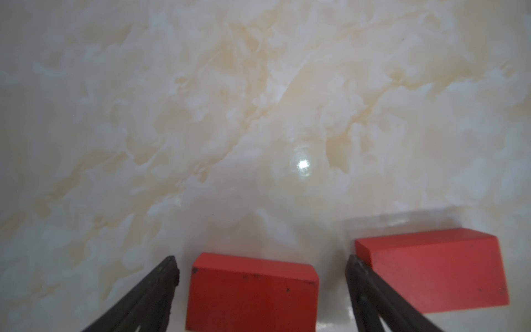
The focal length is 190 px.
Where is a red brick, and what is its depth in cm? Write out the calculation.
Position in the image: (253, 296)
Edge pixels: (189, 291), (317, 303)
Size in pixels = sqrt((317 - 189)**2 + (303 - 291)**2) = 129 px
True size ~ 6.0 cm
Distance = focal length * true size / size in pixels = 190 * 6.0 / 129 = 8.8 cm
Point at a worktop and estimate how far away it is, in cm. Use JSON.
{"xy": [259, 115], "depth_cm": 10.6}
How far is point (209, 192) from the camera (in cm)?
10.3
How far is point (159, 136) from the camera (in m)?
0.106
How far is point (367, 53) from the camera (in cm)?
10.8
